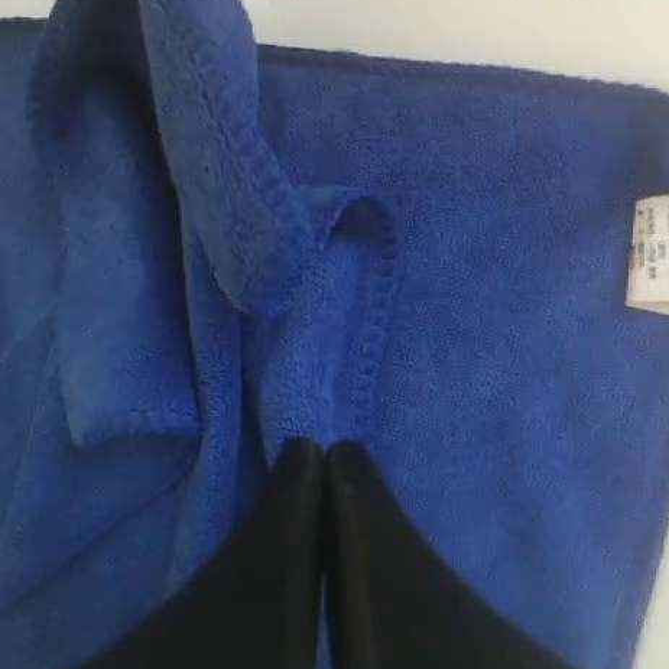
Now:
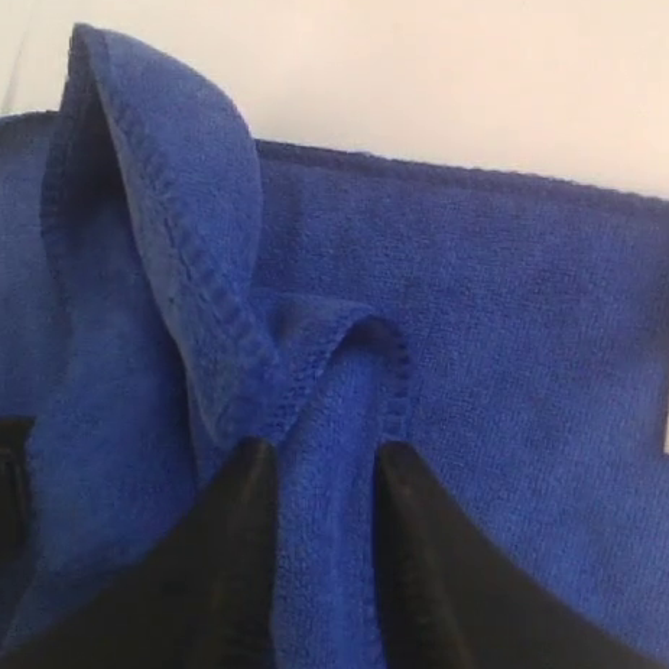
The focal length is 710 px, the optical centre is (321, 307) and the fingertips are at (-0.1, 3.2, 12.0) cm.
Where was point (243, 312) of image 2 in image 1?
[280, 182]
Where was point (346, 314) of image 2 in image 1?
[341, 195]
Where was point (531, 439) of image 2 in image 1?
[507, 304]
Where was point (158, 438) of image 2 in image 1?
[152, 318]
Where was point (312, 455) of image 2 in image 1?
[308, 329]
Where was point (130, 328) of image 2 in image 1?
[119, 219]
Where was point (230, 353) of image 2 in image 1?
[265, 219]
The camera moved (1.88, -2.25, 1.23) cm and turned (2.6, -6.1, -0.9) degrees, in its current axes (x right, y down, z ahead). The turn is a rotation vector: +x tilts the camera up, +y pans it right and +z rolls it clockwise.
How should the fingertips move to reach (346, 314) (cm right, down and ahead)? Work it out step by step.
In image 1: (341, 195)
Lens distortion: small
Without the rotation = (341, 195) rotated by (-2.6, 6.1, 0.9) degrees = (418, 228)
Shift in y = 228 - 314 = -86 px
Pixels from centre = 228 - 307 = -79 px
Depth = (focal length * move down - pixels from centre * move ahead) / shift = (710 * (-2.25) - (-79) * 1.23) / (-86) = (-1597.5 - (-97.17)) / (-86) = -1500.33 / (-86) = 17.4 cm
Right of the camera = (x - centre x) * depth / focal length = (346 - 321) * 17.4 / 710 = 0.6 cm
Down from the camera = (y - centre y) * depth / focal length = (314 - 307) * 17.4 / 710 = 0.2 cm
From the fingertips = (right, down, depth) - fingertips = (0.6, 0.2, 17.4) - (-0.1, 3.2, 12.0) = (0.7, -3.0, 5.4) cm
If I closed now, would that point be between the fingertips? no
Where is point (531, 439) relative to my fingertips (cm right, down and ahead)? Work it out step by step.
In image 1: (507, 304)
Lens distortion: small
Without the rotation = (507, 304) rotated by (-2.6, 6.1, 0.9) degrees = (590, 340)
Shift in y = 340 - 439 = -99 px
Pixels from centre = 340 - 307 = 33 px
Depth = (focal length * move down - pixels from centre * move ahead) / shift = (710 * (-2.25) - 33 * 1.23) / (-99) = (-1597.5 - 40.59) / (-99) = -1638.09 / (-99) = 16.5 cm
Right of the camera = (x - centre x) * depth / focal length = (531 - 321) * 16.5 / 710 = 4.9 cm
Down from the camera = (y - centre y) * depth / focal length = (439 - 307) * 16.5 / 710 = 3.1 cm
From the fingertips = (right, down, depth) - fingertips = (4.9, 3.1, 16.5) - (-0.1, 3.2, 12.0) = (5.0, -0.1, 4.5) cm
If I closed now, would that point be between the fingertips? no
